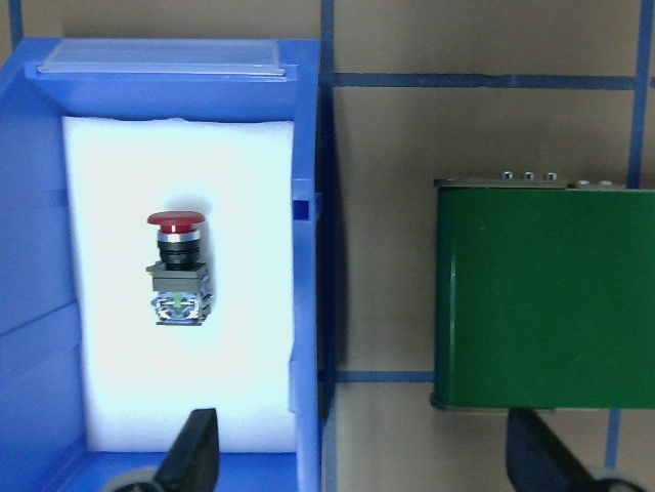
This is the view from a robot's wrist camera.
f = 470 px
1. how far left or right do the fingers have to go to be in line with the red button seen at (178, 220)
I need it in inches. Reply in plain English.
The lateral shift required before the jaws line up with the red button seen at (178, 220) is 4.5 in to the left.
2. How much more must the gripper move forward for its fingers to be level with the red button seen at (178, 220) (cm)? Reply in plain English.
Looking down the gripper's axis, the fingertips are behind the red button seen at (178, 220) by 16.5 cm.
